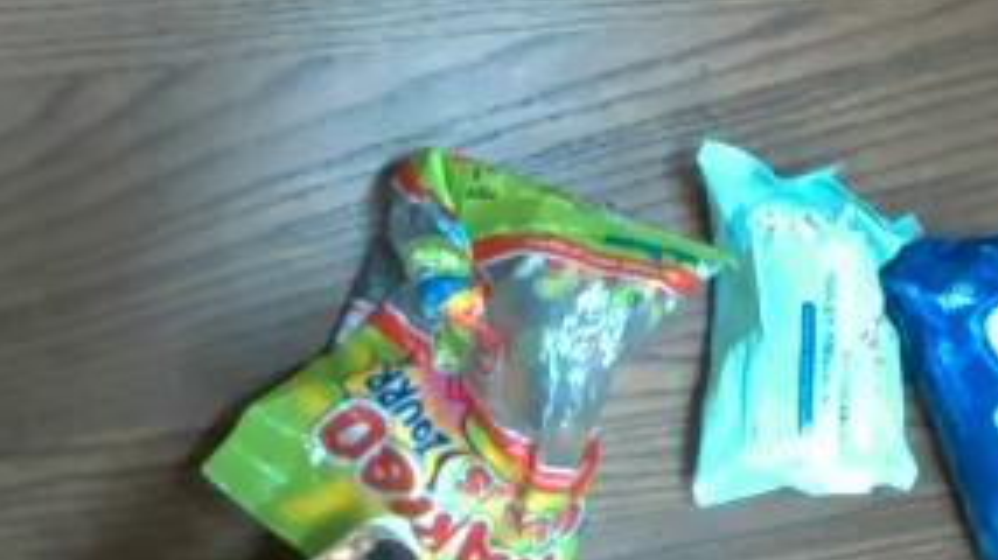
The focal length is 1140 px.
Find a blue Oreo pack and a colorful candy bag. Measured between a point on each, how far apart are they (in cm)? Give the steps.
Blue Oreo pack: at (971, 330), depth ~ 40.5 cm
Colorful candy bag: at (435, 425), depth ~ 36.8 cm
Gap across the image ~ 19.1 cm
Depth gap = 40.5 - 36.8 = 3.7 cm
Straight-line distance = sqrt(gap across the image**2 + depth gap**2) = sqrt(19.1**2 + 3.7**2) = 19.5 cm
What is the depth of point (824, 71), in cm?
44.3
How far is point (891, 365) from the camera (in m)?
0.409
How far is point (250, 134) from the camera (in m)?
0.399
